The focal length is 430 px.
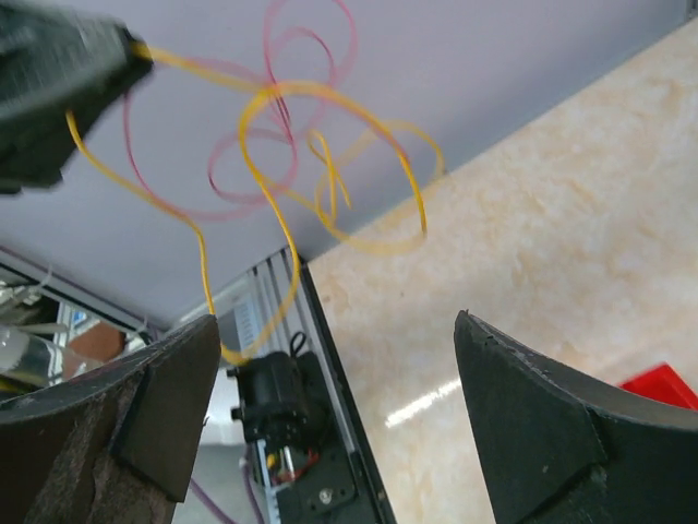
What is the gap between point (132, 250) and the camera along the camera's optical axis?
0.651 metres

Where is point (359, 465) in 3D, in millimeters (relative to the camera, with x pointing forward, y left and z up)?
(492, -12, -231)

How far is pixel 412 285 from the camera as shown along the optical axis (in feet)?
1.916

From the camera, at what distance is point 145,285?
0.706m

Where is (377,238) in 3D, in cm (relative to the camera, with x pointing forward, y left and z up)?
(65.6, -4.4, 4.1)

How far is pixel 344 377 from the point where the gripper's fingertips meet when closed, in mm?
432

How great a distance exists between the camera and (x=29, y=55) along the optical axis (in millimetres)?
136

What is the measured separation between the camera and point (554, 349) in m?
0.458

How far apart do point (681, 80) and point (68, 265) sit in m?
0.891

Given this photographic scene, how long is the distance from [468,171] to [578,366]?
32.1cm

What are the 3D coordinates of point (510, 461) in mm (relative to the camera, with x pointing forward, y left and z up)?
(101, -39, -47)

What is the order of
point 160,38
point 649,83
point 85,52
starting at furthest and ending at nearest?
point 649,83 → point 160,38 → point 85,52

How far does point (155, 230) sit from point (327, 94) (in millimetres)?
323

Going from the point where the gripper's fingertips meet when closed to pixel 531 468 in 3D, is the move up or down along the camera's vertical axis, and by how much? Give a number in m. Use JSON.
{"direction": "down", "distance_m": 0.023}

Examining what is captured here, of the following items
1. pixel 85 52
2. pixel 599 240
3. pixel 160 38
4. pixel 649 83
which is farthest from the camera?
pixel 649 83

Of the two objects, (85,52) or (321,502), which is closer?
(85,52)

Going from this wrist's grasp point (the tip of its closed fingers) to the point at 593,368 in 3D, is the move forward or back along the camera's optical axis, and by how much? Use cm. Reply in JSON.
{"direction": "forward", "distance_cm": 28.3}

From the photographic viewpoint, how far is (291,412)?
0.423m

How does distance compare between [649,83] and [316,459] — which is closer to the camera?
[316,459]

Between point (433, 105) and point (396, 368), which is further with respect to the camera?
point (433, 105)

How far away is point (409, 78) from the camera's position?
0.584 meters

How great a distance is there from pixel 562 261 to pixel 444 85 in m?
0.297

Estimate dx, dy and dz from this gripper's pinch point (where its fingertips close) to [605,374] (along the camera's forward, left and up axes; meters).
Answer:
(0.275, -0.261, -0.089)

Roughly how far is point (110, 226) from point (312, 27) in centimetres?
38.9

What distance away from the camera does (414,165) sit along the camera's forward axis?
688 millimetres

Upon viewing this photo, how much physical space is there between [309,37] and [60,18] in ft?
1.397

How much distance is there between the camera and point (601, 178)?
0.533 m
